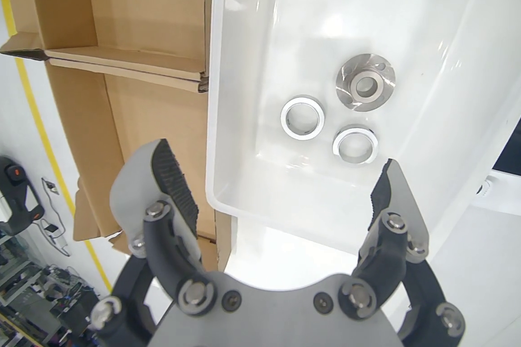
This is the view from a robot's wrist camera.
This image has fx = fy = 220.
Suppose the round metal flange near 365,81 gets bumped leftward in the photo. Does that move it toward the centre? Yes
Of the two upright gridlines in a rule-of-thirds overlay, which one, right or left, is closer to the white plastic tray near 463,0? Right
